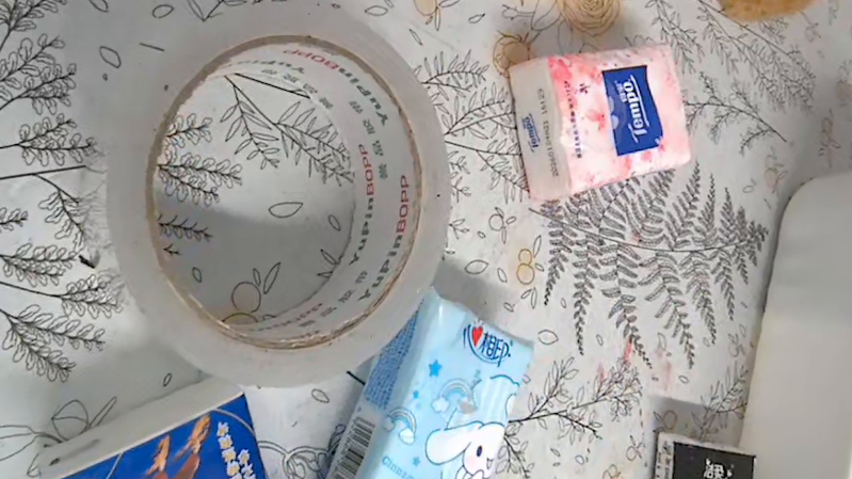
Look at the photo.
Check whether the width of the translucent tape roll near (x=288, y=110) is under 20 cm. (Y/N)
Y
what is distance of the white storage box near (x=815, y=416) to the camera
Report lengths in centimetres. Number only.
32
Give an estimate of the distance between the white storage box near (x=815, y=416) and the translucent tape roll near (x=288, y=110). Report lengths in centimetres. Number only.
26
